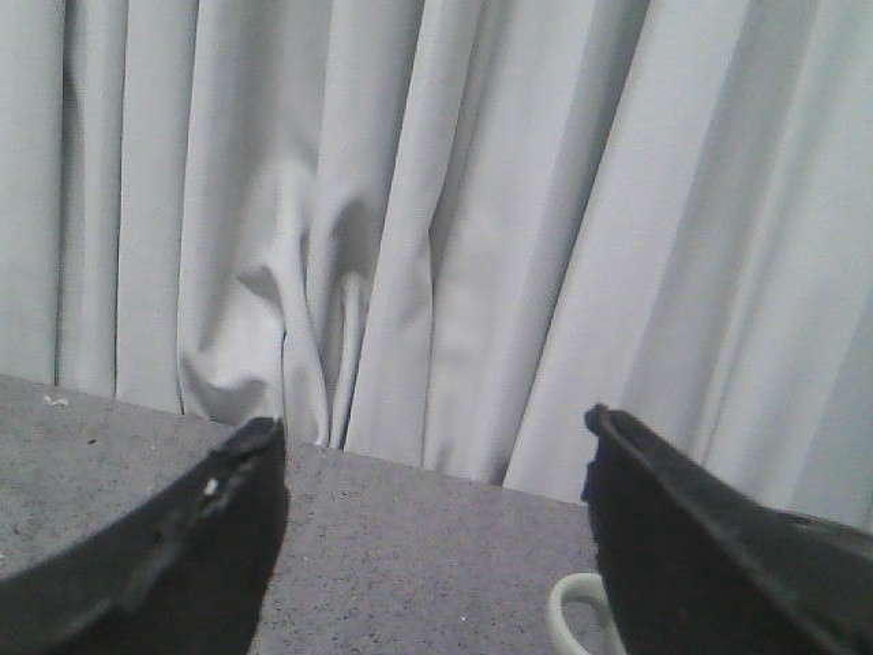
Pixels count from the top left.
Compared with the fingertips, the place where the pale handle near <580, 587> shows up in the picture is lower.
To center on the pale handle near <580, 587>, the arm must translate right.
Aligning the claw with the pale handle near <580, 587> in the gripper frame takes 7 centimetres right and 15 centimetres down.
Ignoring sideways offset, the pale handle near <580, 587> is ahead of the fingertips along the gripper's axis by 14 centimetres.
